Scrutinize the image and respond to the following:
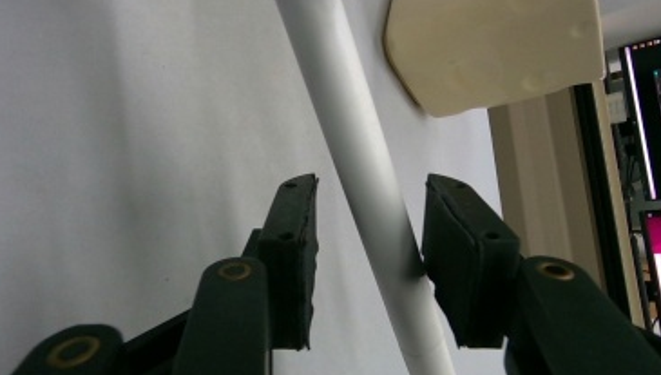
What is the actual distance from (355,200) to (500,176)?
1.442 m

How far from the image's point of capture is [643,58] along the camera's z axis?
142.8 cm

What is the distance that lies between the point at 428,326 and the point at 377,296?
0.374ft

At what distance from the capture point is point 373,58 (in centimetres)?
23.1

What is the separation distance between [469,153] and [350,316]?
236 mm

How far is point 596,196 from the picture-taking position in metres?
0.988

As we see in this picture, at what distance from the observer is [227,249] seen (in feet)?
0.421

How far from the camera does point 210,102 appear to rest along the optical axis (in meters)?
0.130

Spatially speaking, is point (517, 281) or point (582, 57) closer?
point (517, 281)

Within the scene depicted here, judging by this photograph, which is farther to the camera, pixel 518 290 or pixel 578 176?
pixel 578 176

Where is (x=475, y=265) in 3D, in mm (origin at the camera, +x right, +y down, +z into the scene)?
(25, 14, 69)

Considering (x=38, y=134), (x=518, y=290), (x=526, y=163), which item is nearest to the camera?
(x=518, y=290)

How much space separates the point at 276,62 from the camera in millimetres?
160

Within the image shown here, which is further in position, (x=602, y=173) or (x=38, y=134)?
(x=602, y=173)

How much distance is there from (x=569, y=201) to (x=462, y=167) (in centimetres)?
115.1

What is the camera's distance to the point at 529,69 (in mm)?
215

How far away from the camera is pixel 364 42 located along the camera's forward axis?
224 mm

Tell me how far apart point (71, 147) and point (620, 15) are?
1.567m

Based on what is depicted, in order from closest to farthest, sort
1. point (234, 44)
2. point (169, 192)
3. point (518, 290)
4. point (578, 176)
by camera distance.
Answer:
point (518, 290) → point (169, 192) → point (234, 44) → point (578, 176)

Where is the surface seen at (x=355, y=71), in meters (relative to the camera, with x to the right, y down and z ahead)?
(0.005, -0.023, 0.079)

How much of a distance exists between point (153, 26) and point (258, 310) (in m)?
0.099

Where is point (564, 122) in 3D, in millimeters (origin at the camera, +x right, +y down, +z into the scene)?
(772, -216, 1275)

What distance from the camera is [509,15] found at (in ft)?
0.630
